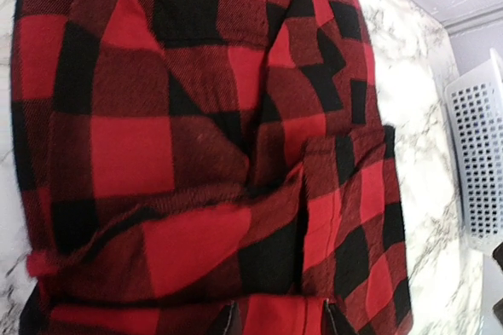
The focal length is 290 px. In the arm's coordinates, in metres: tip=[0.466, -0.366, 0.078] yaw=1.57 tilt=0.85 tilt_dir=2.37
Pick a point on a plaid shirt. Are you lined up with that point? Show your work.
Plaid shirt: pixel (203, 145)
Spot straight below the gripper: (235, 295)
Error right in the image ~ -0.008 m
Error up in the image ~ 0.070 m
Image right, in the arm's axes = (cos(yaw), sin(yaw)) = (cos(1.57), sin(1.57)) = (0.001, 1.000)
Image up, in the arm's axes = (-sin(yaw), cos(yaw)) = (-1.000, 0.001)
Move = error right * image right + error up * image up = -0.008 * (0.001, 1.000) + 0.070 * (-1.000, 0.001) = (-0.070, -0.008) m
Goal = tip + move = (0.466, -0.366) + (-0.070, -0.008) = (0.396, -0.374) m
Length of the move = sqrt((-0.070)**2 + (-0.008)**2) = 0.070 m
Lined up (within 0.02 m)? 0.070 >= 0.02, so no
